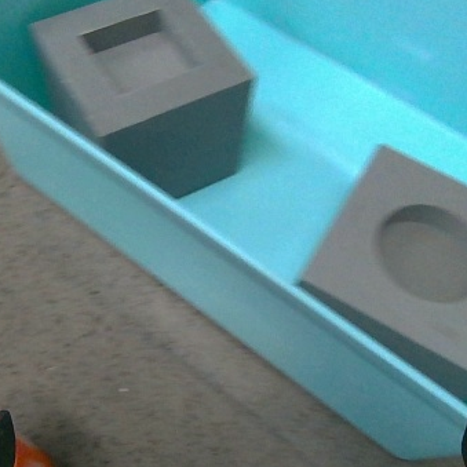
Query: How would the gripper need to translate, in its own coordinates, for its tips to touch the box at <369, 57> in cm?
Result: Right by 12.1 centimeters, up by 2.9 centimeters and forward by 33.9 centimeters
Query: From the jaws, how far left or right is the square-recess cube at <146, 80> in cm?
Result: Left by 2.9 centimeters
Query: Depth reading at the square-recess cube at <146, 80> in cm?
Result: 29.8 centimeters
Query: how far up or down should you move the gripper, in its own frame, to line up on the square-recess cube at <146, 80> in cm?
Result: Up by 2.6 centimeters
